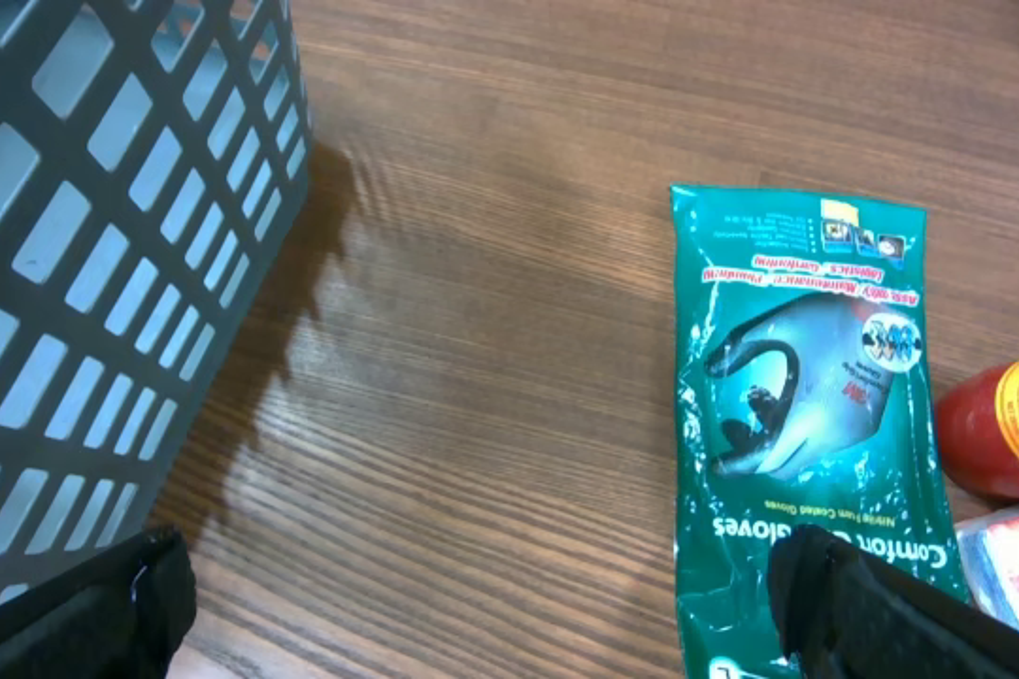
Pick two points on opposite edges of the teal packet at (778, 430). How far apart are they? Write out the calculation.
Physical size ≈ 12.4 cm
Endpoints: (680, 432), (933, 429)
Size in pixels = √((933 − 680)² + (432 − 429)²) = 253 px
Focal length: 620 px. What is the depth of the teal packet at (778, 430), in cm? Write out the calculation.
Distance = focal length × physical size / size in pixels = 620 × 12.4 / 253 = 30.4 cm
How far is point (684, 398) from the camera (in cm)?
30.5
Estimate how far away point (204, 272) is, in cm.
24.4
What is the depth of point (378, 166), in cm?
36.0
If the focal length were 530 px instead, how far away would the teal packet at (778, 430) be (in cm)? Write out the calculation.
Distance = focal length × physical size / size in pixels = 530 × 12.4 / 253 = 26.0 cm
